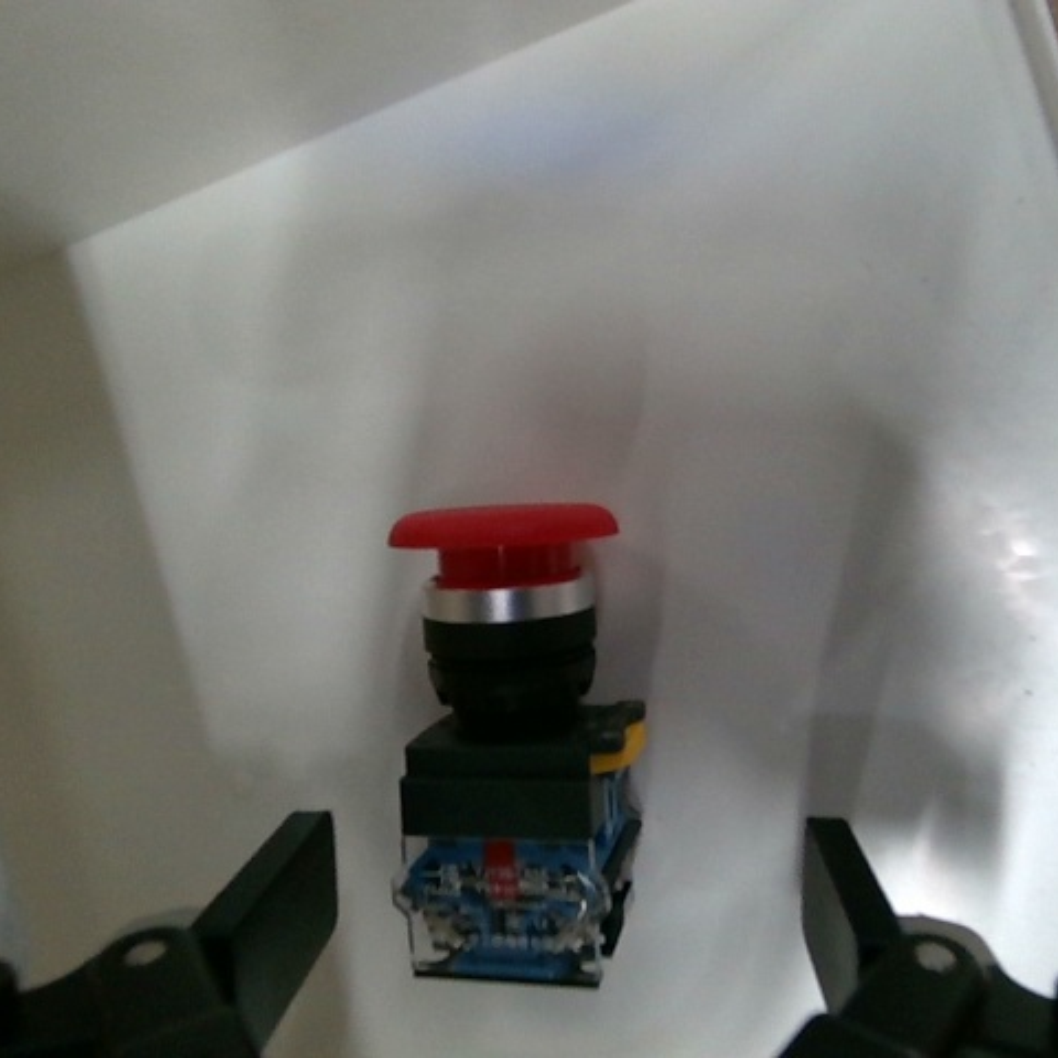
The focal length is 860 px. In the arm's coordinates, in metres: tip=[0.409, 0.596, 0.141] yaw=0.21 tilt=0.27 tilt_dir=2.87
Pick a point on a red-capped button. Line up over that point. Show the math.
Red-capped button: at (514, 545)
Spot straight below the gripper: (579, 842)
Gap right in the image: about -0.001 m
Gap up in the image: about 0.057 m
Image right, in the arm's axes = (cos(yaw), sin(yaw)) = (cos(0.21), sin(0.21)) = (0.978, 0.208)
Image up, in the arm's axes = (-sin(yaw), cos(yaw)) = (-0.208, 0.978)
Move = gap right * image right + gap up * image up = -0.001 * (0.978, 0.208) + 0.057 * (-0.208, 0.978) = (-0.013, 0.056) m
Target = tip + move = (0.409, 0.596) + (-0.013, 0.056) = (0.396, 0.652) m
Distance to move = sqrt((-0.013)^2 + 0.056^2) = 0.057 m
Already lined up (within 0.02 m)? 0.057 >= 0.02, so no
